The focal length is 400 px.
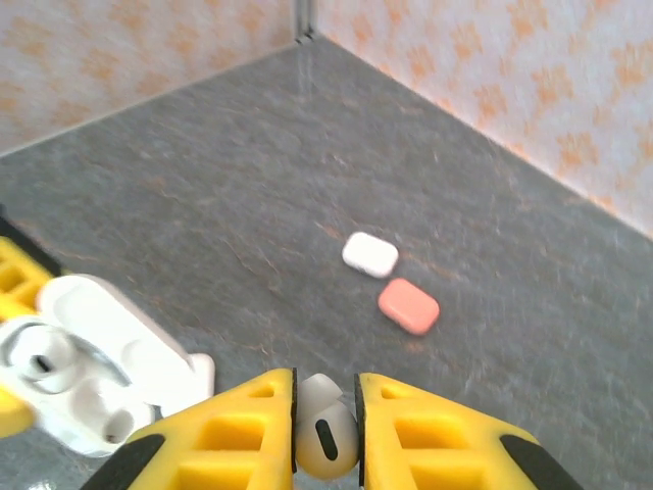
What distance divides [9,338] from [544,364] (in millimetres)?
426

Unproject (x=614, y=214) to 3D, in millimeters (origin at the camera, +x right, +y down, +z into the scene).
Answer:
(390, -37, 542)

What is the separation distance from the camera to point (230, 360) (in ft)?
1.26

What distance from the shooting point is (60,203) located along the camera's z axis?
1.619ft

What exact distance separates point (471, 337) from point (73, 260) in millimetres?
442

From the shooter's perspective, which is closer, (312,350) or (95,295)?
(95,295)

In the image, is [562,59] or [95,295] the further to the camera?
[562,59]

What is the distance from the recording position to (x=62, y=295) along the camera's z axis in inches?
5.18

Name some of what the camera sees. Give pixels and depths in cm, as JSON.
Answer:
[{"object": "case", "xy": [87, 374], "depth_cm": 13.5}, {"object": "white earbud", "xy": [324, 444], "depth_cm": 8.1}]

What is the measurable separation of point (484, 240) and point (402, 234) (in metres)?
0.10

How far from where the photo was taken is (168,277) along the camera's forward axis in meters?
0.44

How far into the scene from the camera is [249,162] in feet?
1.81

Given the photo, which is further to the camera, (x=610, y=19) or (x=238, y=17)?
(x=238, y=17)

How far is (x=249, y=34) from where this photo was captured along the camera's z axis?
0.77 meters

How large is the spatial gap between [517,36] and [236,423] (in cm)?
61.4

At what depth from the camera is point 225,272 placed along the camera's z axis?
44.4 cm

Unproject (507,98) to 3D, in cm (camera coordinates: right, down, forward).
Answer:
(26.1, -21.1, 58.3)

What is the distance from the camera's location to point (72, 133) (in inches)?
22.59
